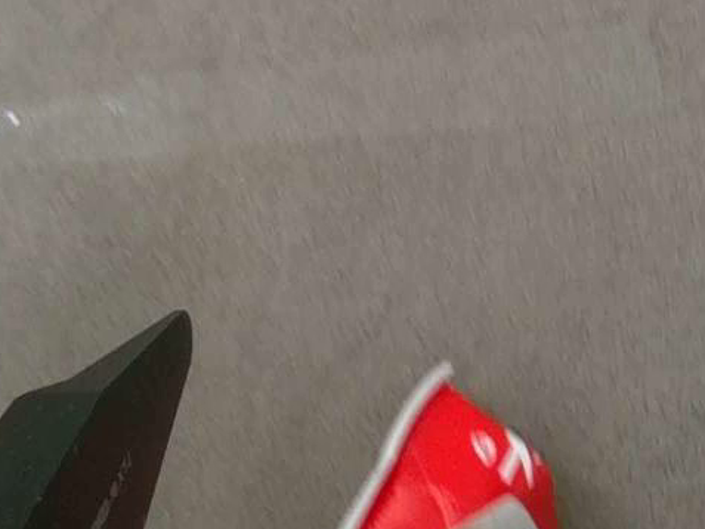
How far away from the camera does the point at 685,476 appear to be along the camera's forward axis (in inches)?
10.08

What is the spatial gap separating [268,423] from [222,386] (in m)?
0.029

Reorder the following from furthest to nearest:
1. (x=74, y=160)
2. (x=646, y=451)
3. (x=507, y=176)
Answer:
(x=74, y=160)
(x=507, y=176)
(x=646, y=451)

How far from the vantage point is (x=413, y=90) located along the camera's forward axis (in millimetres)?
381

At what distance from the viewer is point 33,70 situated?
485mm

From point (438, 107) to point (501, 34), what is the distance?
4.7 cm

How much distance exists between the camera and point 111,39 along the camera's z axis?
476 millimetres

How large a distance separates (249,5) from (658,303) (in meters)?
0.282

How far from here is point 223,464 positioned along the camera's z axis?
1.038 feet

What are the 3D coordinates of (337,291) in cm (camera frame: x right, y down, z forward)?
(-0.6, 1.0, 33.8)

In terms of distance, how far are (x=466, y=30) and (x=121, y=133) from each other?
20.2 cm

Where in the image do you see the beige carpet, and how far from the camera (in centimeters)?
(475, 22), 39.0 centimeters

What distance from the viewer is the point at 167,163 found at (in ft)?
1.343

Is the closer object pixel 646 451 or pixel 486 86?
pixel 646 451

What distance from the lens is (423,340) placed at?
314 millimetres

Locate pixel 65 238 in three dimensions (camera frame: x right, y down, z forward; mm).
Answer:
(-154, -10, 406)

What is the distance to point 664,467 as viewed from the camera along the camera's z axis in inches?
10.21
